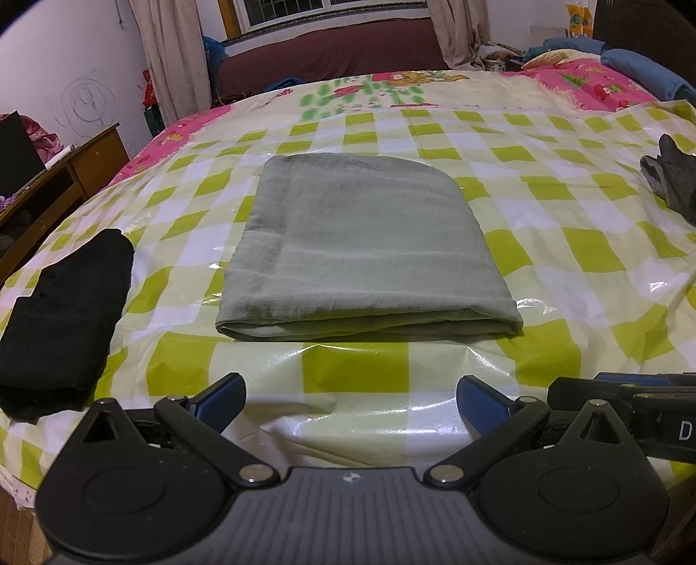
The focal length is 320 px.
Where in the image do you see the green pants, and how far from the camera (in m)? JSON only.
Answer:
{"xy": [366, 248], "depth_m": 0.226}

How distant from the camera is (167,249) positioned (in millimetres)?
333

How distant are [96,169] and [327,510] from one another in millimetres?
1580

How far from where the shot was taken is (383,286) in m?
0.192

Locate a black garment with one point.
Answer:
(65, 322)

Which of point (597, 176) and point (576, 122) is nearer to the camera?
point (597, 176)

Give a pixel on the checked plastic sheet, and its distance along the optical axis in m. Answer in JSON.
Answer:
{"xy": [566, 244], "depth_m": 0.237}

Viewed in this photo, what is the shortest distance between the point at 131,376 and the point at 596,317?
332mm

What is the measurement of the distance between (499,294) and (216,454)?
179mm

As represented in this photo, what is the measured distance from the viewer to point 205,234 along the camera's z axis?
0.333 m

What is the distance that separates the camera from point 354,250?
225mm

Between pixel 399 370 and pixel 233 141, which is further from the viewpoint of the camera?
pixel 233 141

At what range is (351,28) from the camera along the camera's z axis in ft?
4.848

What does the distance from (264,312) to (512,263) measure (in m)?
0.184

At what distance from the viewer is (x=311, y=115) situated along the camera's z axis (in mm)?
646

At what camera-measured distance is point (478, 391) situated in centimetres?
11.6

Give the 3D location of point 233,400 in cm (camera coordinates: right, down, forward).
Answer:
(-4.8, 4.0, 12.1)

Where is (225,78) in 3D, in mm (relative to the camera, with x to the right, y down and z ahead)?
(-819, -1455, 1632)

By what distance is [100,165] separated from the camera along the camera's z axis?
101.5cm

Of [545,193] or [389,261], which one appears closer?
[389,261]
